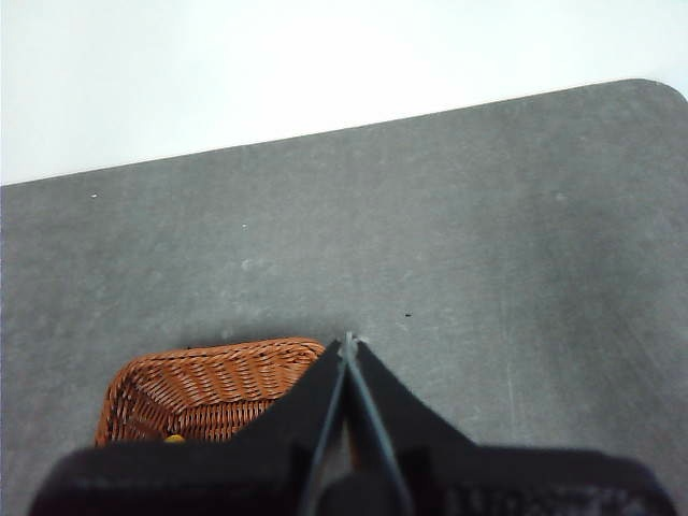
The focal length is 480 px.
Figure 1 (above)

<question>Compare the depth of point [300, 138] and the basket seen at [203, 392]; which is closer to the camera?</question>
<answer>The basket seen at [203, 392].</answer>
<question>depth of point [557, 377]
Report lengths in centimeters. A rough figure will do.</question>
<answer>43 centimeters.</answer>
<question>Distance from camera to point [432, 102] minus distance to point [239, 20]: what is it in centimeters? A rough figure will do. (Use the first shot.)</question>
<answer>10 centimeters.</answer>
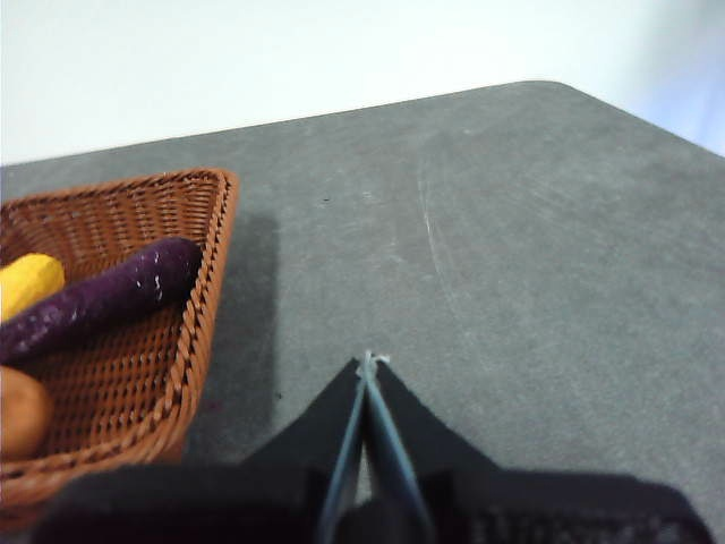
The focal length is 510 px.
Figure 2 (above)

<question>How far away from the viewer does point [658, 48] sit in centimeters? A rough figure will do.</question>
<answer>74 centimeters.</answer>
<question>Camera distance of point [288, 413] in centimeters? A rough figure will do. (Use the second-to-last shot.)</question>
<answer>9 centimeters.</answer>
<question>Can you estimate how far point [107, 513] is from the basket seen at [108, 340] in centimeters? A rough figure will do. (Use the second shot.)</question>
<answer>30 centimeters.</answer>
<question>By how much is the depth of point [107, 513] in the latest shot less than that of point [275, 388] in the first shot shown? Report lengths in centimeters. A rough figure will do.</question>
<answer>38 centimeters.</answer>
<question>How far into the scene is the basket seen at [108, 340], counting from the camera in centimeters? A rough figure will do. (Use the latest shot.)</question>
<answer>32 centimeters.</answer>
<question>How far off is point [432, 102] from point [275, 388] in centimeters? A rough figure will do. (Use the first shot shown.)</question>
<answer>40 centimeters.</answer>
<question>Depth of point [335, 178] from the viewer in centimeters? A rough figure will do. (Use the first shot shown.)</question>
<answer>59 centimeters.</answer>
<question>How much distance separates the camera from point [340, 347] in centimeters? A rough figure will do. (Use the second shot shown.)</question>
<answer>31 centimeters.</answer>
